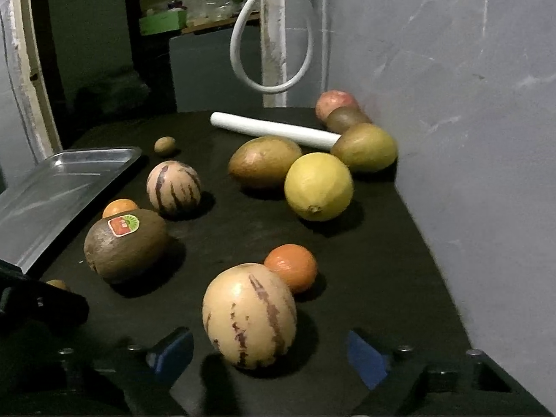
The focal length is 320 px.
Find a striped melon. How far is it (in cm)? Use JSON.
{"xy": [249, 321], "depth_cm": 14.1}
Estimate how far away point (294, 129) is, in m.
0.367
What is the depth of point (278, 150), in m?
0.267
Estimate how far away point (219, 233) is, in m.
0.257
